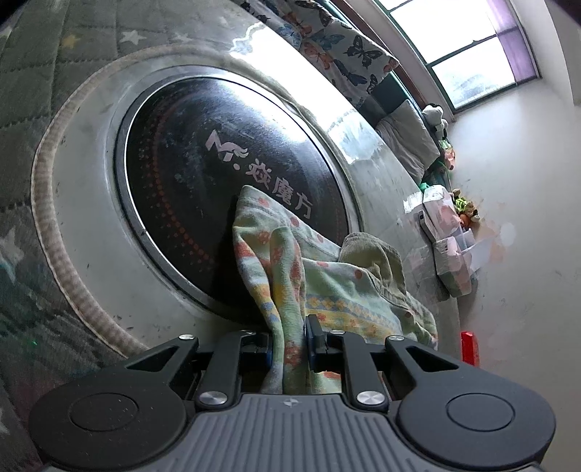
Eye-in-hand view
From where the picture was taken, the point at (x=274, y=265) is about 0.156 m away.
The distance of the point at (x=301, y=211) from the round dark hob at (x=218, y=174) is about 0.085 m.
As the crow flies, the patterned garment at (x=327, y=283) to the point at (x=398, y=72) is 2.318 m.
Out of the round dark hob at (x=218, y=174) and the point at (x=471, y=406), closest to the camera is the point at (x=471, y=406).
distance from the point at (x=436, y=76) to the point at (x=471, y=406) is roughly 3.102 m
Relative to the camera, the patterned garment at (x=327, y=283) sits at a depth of 0.186 m.
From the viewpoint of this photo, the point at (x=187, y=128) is 0.171 m away.
